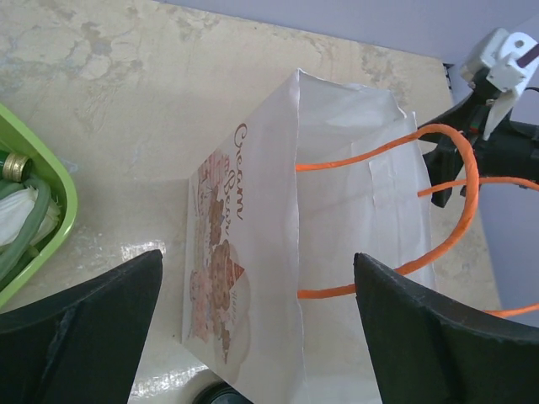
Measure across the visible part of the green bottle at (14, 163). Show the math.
Real size ~ 2.6 cm
Endpoints: (12, 180), (16, 153)
Size in the image = sqrt((16 - 12)**2 + (180 - 153)**2) = 27 px
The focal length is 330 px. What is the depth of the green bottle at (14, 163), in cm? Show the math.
Distance from the camera = focal length * real size / size in the image = 330 * 2.6 / 27 = 31.8 cm
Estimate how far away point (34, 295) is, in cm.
34.2
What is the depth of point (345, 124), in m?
0.282
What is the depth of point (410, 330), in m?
0.088
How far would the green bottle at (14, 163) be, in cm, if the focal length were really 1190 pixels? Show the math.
Distance from the camera = focal length * real size / size in the image = 1190 * 2.6 / 27 = 114.6 cm
